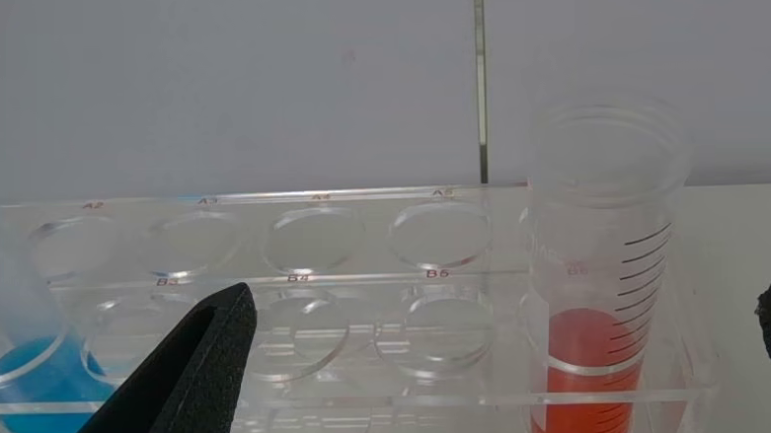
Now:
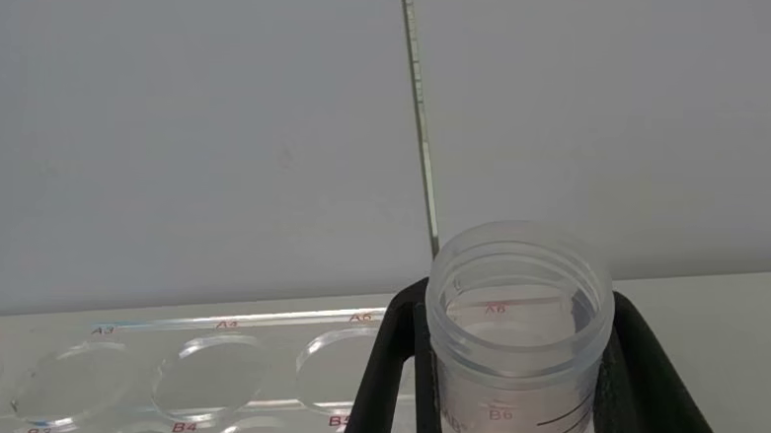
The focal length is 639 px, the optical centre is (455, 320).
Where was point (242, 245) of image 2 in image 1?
[336, 122]
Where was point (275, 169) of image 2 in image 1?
[373, 46]
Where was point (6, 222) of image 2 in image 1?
[121, 95]
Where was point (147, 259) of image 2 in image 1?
[247, 135]
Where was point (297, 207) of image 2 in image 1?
[390, 85]
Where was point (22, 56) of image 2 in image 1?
out of view
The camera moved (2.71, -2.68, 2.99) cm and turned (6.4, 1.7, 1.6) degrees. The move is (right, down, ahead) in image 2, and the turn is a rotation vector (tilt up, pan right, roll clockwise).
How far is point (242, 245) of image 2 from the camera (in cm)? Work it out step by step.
In image 1: (336, 122)
Lens distortion: small
Without the rotation = (336, 122) rotated by (-6.4, -1.7, -1.6) degrees = (315, 201)
Disparity in x = 315 - 242 = 73 px
Pixels from centre = 315 - 455 = -140 px
Depth = (focal length * move right - pixels from centre * move ahead) / disparity = (639 * 2.71 - (-140) * 2.99) / 73 = (1731.69 - (-418.6)) / 73 = 2150.29 / 73 = 29.5 cm
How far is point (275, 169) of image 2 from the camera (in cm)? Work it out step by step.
In image 1: (373, 46)
Lens distortion: small
Without the rotation = (373, 46) rotated by (-6.4, -1.7, -1.6) degrees = (351, 129)
Disparity in x = 351 - 275 = 76 px
Pixels from centre = 351 - 455 = -104 px
Depth = (focal length * move right - pixels from centre * move ahead) / disparity = (639 * 2.71 - (-104) * 2.99) / 76 = (1731.69 - (-310.96)) / 76 = 2042.65 / 76 = 26.9 cm
